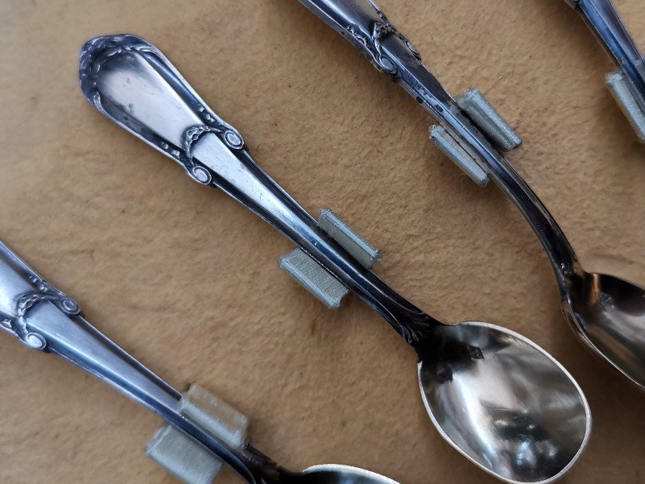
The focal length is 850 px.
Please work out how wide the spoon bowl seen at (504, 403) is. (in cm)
2.5 cm.
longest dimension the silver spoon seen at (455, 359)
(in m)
0.119 m.
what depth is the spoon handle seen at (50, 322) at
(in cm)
15.5 cm.
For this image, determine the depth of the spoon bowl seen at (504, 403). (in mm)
161 mm.
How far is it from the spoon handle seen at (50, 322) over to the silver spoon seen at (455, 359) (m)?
0.075 m.
